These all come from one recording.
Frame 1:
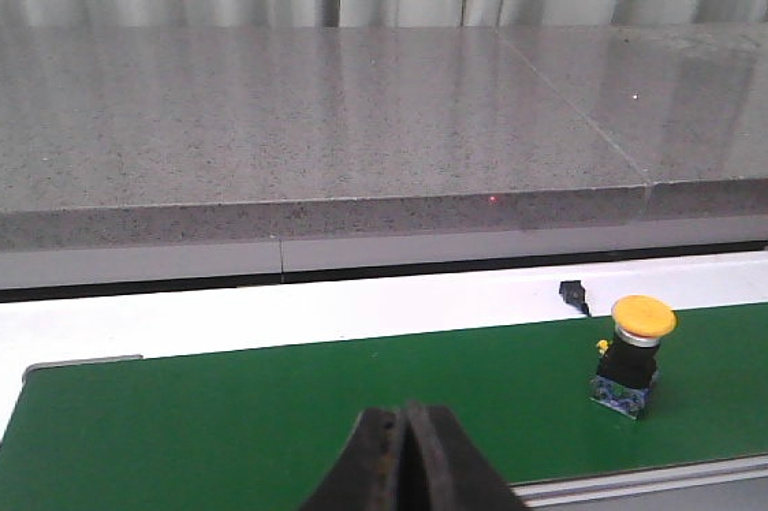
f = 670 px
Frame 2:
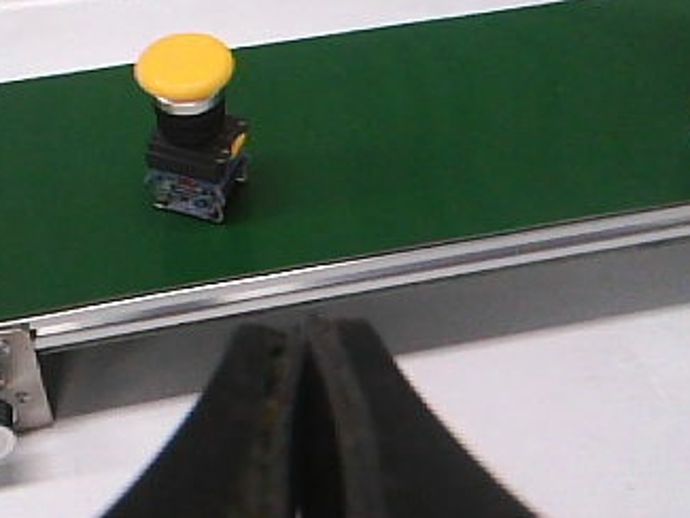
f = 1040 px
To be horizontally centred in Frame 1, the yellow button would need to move left.
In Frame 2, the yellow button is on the left.
